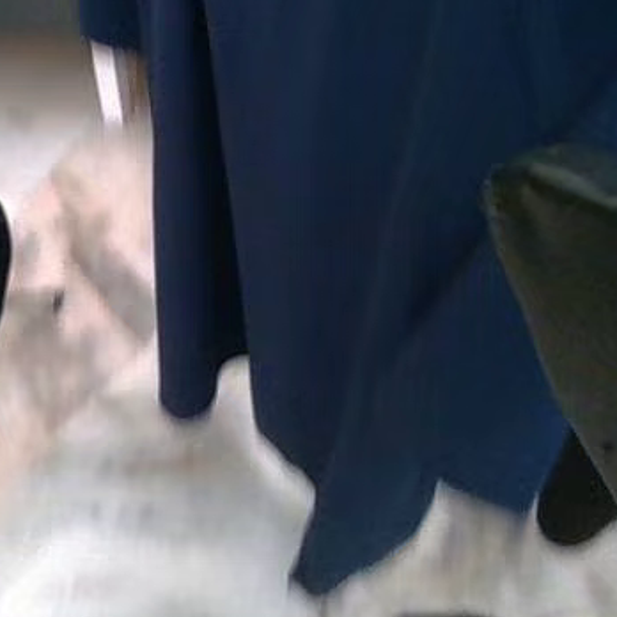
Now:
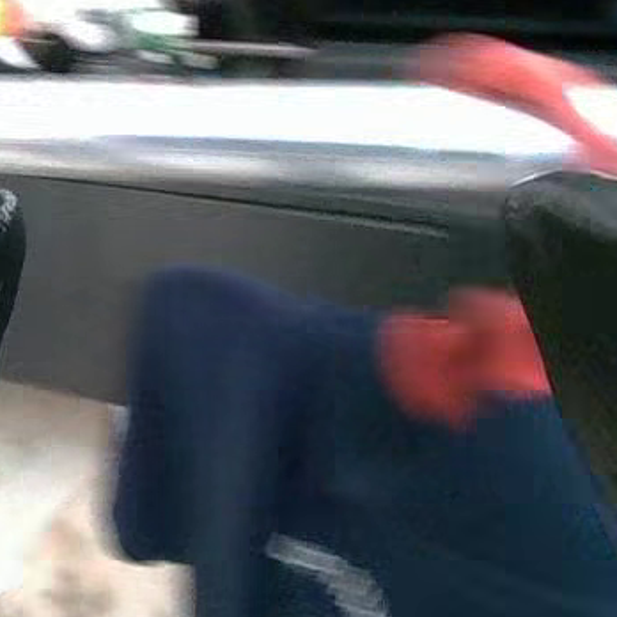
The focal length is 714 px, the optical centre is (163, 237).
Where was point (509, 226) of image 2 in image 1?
on the gripper
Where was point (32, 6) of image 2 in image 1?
out of view
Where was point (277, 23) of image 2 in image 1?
out of view
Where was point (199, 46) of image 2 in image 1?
out of view
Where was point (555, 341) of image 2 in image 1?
on the gripper
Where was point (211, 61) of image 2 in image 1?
out of view
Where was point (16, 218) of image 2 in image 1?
on the gripper
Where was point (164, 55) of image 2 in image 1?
out of view
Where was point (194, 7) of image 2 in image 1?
out of view
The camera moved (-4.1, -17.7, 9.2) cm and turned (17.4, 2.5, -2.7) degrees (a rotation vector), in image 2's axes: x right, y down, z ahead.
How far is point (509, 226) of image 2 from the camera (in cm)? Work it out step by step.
Match in image 1: it moves with the camera, so can't triangulate
Estimated depth ≈ 9.8 cm
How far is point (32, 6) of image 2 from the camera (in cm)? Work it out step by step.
Match in image 1: out of view, so can't triangulate
Estimated depth ≈ 110.7 cm
